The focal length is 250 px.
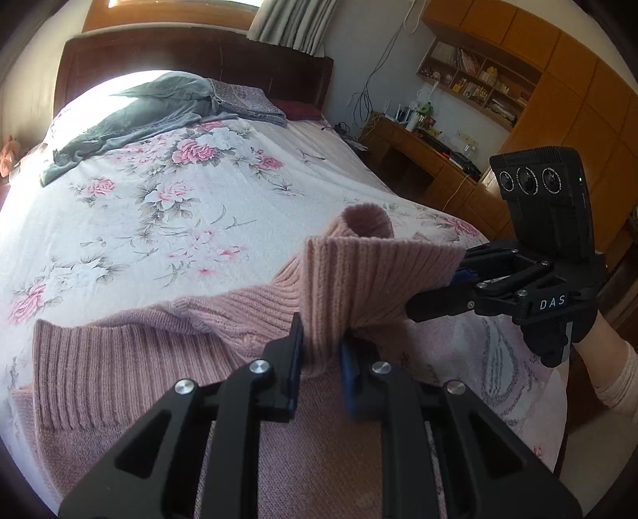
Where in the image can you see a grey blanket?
(132, 116)

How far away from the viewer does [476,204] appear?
1549 millimetres

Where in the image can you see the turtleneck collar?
(367, 222)

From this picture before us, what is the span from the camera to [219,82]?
38.74 inches

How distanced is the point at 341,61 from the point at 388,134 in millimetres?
818

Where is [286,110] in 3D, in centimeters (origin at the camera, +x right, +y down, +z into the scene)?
(-19.4, -84.7, 117.2)

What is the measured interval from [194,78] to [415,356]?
114.4 centimetres

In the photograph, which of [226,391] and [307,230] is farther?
[307,230]

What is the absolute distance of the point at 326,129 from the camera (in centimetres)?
131.6

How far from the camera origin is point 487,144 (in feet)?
5.783

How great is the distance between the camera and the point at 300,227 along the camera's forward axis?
49.3 cm

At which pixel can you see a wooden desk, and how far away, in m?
(419, 152), 1.817 m

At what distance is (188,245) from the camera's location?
1.273 ft

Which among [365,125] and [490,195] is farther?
[365,125]

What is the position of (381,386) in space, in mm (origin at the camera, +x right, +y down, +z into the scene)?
(20, 41, 72)

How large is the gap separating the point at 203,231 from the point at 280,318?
0.355 metres

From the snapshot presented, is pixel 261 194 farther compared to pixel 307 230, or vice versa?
pixel 261 194

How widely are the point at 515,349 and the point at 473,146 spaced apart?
7.963ft

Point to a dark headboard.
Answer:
[191,52]

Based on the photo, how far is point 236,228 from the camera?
0.455 m

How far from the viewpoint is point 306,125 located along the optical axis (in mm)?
1228

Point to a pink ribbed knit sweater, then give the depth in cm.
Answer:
(160, 351), 13.3 cm

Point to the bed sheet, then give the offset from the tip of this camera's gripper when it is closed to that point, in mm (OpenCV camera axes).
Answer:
[180, 200], offset (-325, -179, 356)
